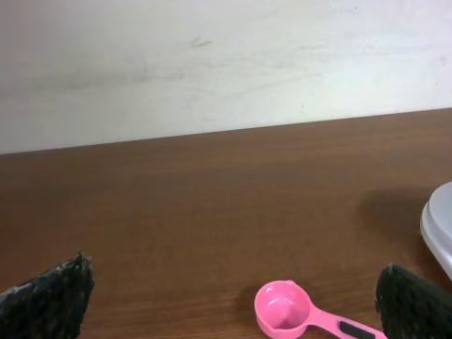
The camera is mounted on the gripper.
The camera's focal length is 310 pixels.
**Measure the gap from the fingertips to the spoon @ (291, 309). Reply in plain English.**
From the end effector fingertips to the spoon @ (291, 309) it is 18.9 centimeters.

